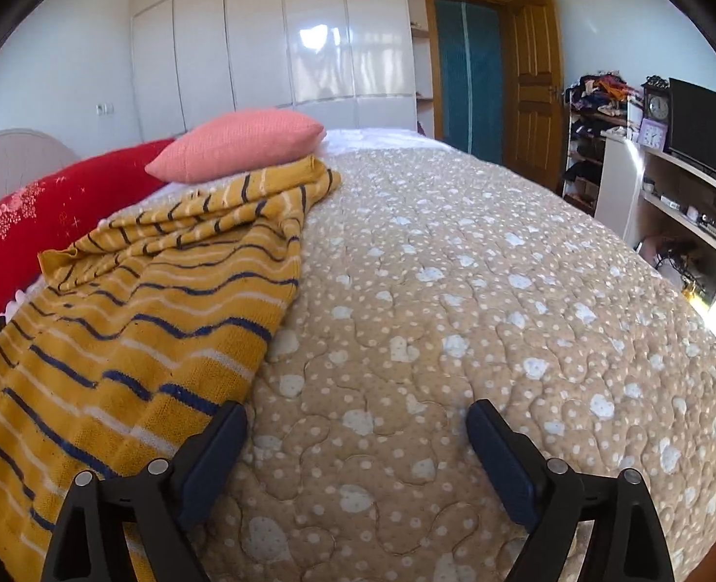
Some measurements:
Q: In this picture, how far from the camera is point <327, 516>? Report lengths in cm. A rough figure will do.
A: About 8 cm.
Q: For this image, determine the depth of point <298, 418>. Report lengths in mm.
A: It's about 109 mm away.
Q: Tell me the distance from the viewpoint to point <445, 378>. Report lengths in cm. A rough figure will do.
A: Depth: 12 cm.
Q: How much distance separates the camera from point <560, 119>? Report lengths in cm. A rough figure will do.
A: About 168 cm from the camera.
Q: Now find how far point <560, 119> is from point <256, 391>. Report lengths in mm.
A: 2683 mm or so.
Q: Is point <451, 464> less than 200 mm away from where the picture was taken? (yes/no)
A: yes
